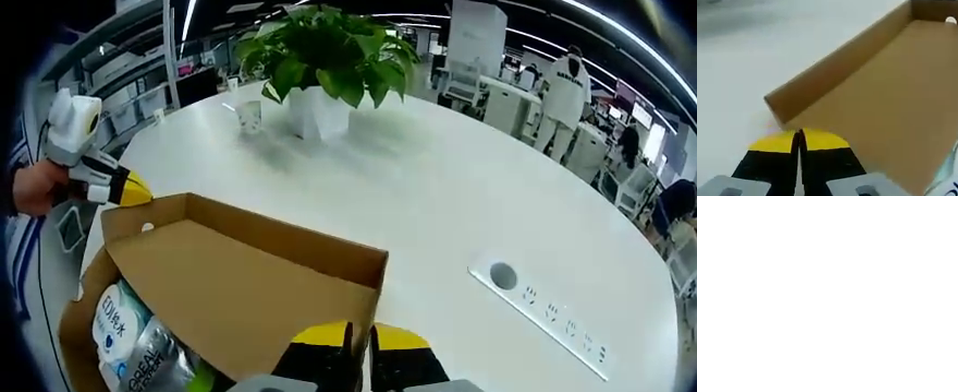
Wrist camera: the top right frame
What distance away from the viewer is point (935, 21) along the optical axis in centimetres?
27.4

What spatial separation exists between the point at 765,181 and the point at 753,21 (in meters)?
0.296

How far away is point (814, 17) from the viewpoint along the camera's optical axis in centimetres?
30.5

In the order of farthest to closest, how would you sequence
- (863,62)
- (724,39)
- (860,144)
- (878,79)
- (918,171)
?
1. (724,39)
2. (863,62)
3. (878,79)
4. (860,144)
5. (918,171)

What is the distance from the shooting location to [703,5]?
12.01 inches

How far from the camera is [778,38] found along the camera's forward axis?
277 mm

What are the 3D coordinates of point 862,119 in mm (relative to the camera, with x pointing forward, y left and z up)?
(185, -34, -21)

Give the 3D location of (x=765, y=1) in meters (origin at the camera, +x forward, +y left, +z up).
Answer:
(0.320, 0.118, 0.184)

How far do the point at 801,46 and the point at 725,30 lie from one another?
0.461 ft

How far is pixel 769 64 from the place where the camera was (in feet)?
0.832

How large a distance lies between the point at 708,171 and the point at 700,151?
2.7 cm

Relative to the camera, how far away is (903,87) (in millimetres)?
203

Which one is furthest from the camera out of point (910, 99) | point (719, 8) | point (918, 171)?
point (719, 8)

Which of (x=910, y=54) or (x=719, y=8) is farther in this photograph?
(x=719, y=8)

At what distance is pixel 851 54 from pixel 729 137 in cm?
17.5

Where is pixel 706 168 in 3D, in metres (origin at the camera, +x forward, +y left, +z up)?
(0.179, 0.131, -0.092)

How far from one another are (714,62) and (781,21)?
131 mm

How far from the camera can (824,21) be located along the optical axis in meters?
0.302

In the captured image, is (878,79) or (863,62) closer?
(878,79)

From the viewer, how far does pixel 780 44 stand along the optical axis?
10.67 inches

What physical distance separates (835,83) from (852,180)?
0.529ft

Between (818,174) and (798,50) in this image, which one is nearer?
(818,174)

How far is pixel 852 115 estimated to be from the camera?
191 millimetres
